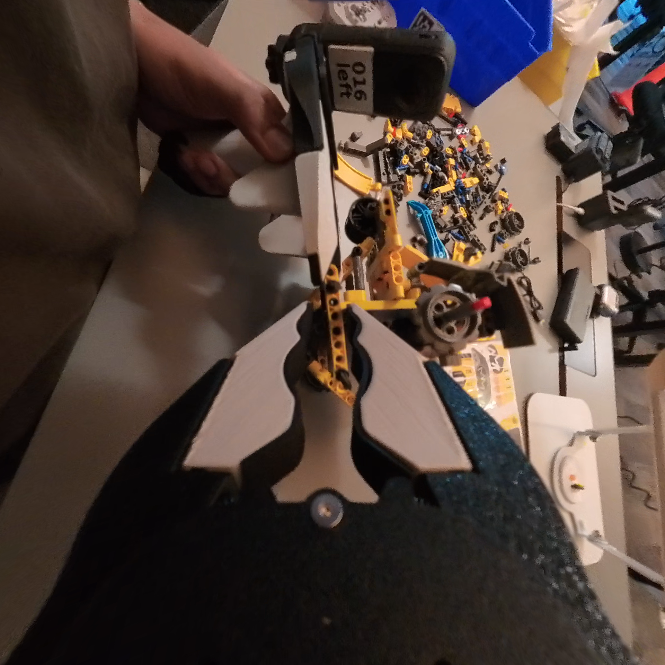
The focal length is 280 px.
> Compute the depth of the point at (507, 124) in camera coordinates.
48.8 centimetres
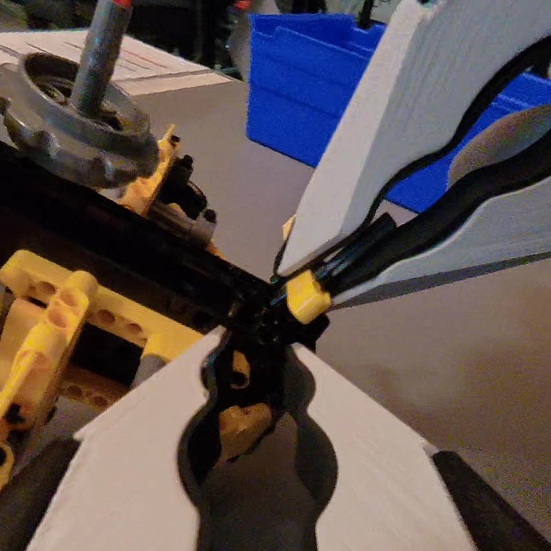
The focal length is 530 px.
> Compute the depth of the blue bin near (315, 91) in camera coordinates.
52.7 centimetres
